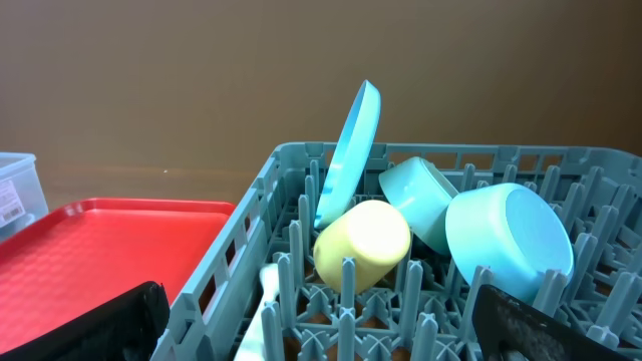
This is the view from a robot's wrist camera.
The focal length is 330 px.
point (589, 47) depth (from camera): 0.50 m
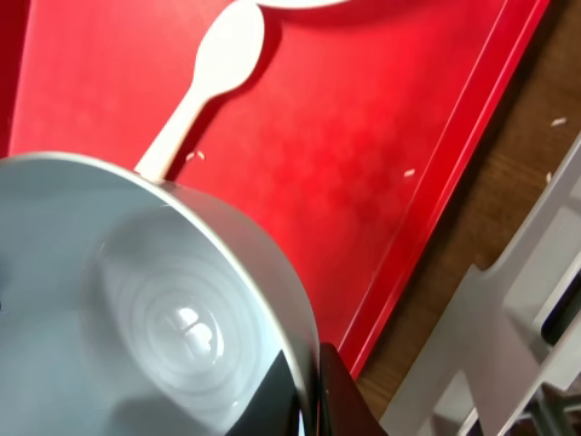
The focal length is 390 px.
point (67, 125) depth (from camera): 0.27 m
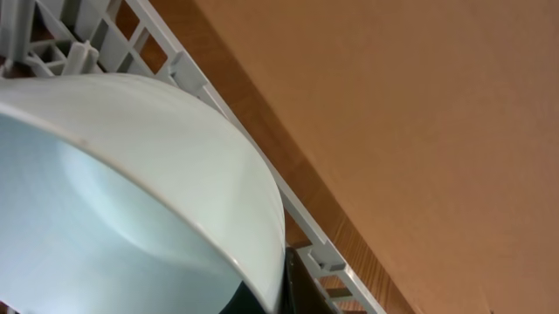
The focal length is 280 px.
point (30, 75) depth (from camera): 0.22 m
